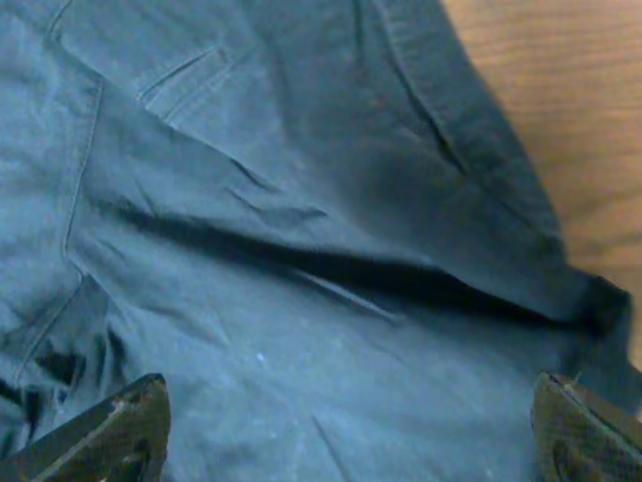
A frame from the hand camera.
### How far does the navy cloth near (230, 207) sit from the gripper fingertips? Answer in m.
0.18 metres

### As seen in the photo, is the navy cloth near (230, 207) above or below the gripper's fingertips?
above

